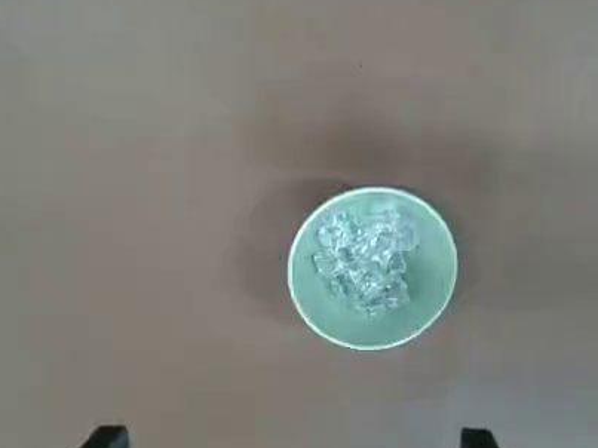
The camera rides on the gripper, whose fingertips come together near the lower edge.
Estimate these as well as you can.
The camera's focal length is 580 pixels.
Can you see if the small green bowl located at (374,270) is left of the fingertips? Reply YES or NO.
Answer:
NO
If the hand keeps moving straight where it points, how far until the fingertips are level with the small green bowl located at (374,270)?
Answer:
0.277 meters more.
